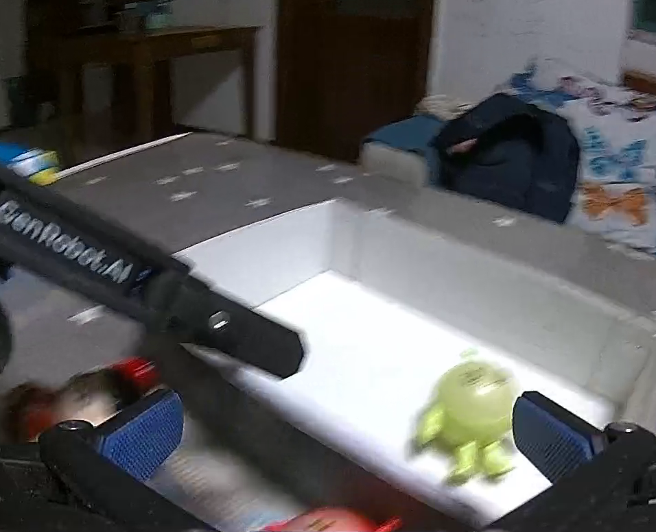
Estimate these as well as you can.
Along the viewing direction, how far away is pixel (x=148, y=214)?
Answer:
About 55.8 cm from the camera.
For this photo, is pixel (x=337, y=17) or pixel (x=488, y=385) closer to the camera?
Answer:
Pretty sure it's pixel (x=488, y=385).
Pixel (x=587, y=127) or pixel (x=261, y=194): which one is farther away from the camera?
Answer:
That's pixel (x=587, y=127).
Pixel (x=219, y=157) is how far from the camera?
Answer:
About 74.3 cm.
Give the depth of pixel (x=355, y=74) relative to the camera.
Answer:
242.0 cm from the camera.
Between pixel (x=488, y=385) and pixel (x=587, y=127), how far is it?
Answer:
My estimate is 145.0 cm.
